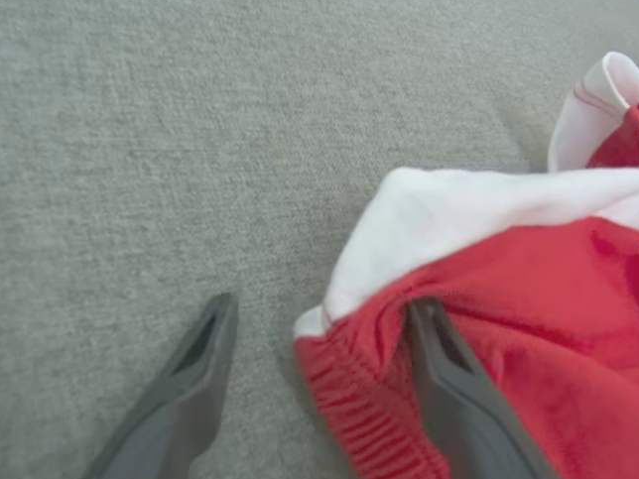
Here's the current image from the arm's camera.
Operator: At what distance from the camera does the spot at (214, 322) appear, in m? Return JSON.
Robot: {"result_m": 0.089}
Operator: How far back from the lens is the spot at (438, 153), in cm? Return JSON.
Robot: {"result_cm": 15.4}
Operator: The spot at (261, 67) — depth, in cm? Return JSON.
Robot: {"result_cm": 13.3}
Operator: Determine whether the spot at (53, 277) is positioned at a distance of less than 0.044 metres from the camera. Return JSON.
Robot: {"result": false}
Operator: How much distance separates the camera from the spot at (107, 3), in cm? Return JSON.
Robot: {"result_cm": 11.7}
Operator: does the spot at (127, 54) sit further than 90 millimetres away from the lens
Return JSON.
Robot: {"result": true}
